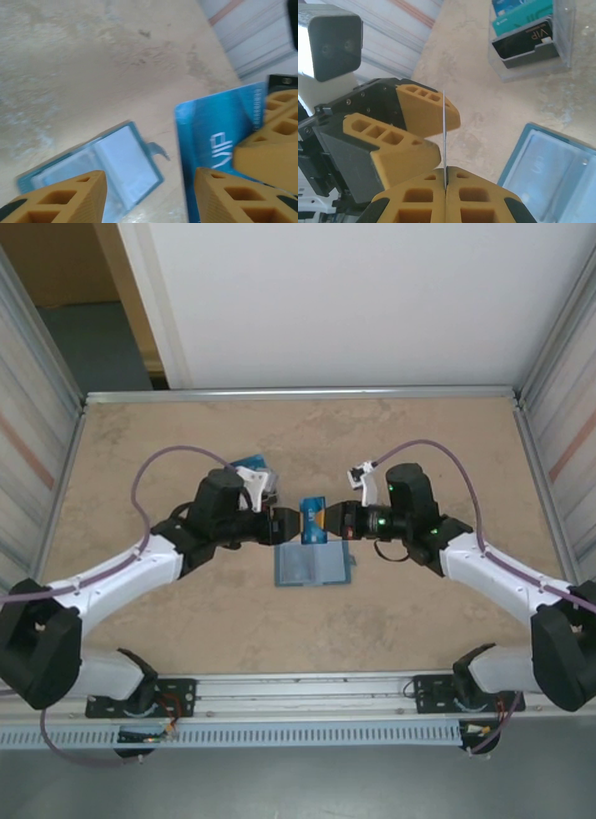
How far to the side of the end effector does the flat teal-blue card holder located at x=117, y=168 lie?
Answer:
left by 42 mm
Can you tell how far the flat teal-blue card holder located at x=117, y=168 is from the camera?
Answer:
approximately 241 mm
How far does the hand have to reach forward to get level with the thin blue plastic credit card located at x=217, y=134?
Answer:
approximately 8 mm
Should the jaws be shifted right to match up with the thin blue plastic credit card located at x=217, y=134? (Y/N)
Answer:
Y
